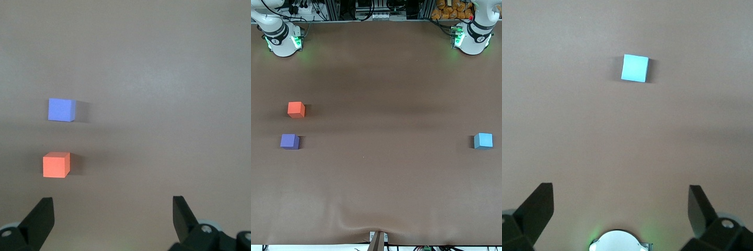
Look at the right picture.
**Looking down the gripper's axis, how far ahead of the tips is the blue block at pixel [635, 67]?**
414 mm

